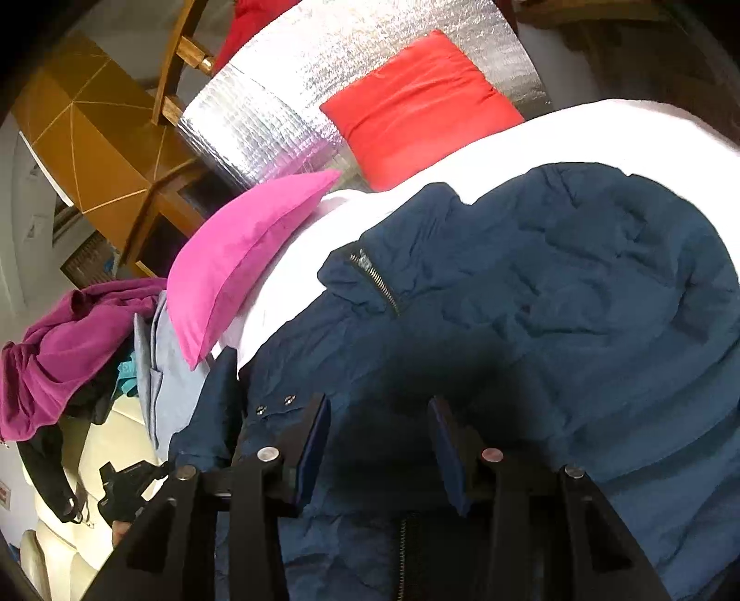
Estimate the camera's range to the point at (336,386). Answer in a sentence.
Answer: The point at (336,386) sits about 237 millimeters away.
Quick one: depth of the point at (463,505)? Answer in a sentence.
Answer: The camera is 63 millimeters from the point at (463,505).
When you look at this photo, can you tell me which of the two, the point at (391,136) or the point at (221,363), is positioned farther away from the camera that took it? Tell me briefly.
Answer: The point at (391,136), by depth.
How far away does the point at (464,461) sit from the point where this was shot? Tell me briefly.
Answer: 73 millimeters or so.
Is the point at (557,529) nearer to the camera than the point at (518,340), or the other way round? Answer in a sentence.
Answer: The point at (557,529) is closer.
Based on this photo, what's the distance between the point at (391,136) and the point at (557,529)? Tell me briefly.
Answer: About 645 millimeters, straight-line.
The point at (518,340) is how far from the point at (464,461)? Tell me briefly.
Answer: Best guess: 103 millimeters.
